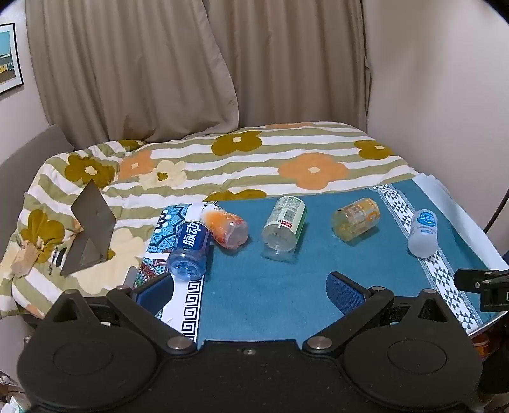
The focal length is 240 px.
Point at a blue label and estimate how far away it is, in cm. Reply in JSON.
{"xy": [193, 233], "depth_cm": 38.9}
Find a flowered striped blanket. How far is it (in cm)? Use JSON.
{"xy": [318, 157], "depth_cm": 102.6}
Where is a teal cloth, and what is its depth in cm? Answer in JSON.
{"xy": [255, 297], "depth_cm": 35.3}
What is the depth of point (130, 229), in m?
0.81
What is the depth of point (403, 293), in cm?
31.4
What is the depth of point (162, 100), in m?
1.29
